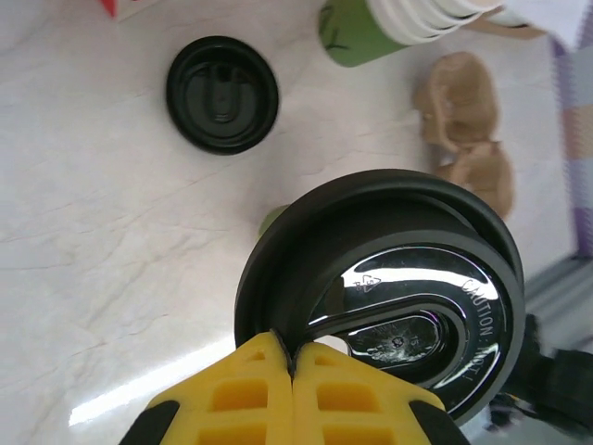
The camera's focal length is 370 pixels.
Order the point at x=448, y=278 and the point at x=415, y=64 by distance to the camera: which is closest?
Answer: the point at x=448, y=278
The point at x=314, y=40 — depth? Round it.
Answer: 0.36 m
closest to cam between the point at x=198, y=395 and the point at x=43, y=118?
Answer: the point at x=198, y=395
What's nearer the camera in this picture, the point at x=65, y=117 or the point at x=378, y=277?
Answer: the point at x=378, y=277
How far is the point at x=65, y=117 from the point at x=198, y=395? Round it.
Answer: 0.27 m
